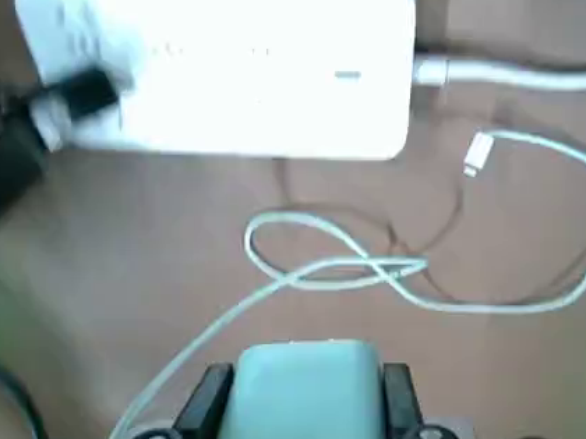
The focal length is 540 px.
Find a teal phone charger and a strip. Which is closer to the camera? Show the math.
Teal phone charger: at (302, 410), depth ≈ 12.6 cm
Strip: at (219, 56), depth ≈ 25.0 cm
Depths: 12.6 < 25.0
Answer: teal phone charger
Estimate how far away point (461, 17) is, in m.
0.257
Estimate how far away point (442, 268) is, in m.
0.360
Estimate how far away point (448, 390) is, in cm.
44.5
